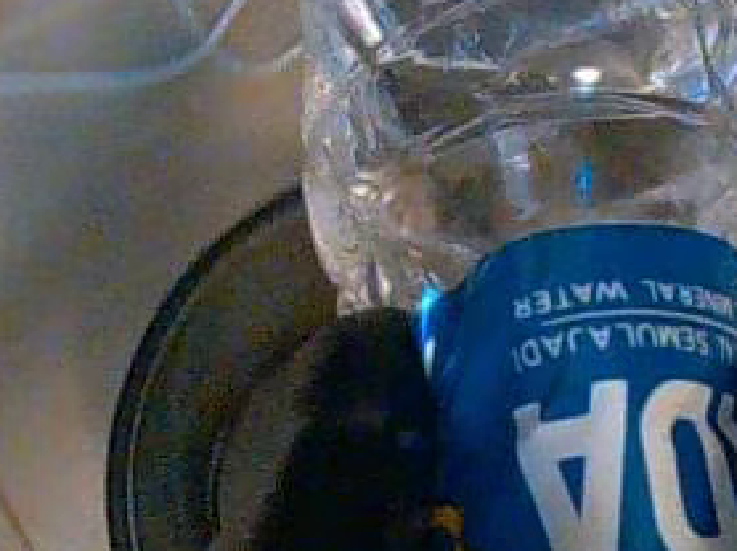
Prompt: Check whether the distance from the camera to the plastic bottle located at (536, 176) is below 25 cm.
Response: yes

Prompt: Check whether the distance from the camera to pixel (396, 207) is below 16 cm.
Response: yes

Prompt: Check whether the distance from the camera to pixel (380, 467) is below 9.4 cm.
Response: yes

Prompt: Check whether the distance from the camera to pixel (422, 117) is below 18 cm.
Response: yes

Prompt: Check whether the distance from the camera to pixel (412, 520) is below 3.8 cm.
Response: no

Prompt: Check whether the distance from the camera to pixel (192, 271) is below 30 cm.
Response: no

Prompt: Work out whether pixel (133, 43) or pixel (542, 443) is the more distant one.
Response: pixel (133, 43)

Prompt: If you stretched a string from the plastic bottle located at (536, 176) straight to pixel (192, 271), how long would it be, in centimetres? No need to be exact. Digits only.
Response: 36

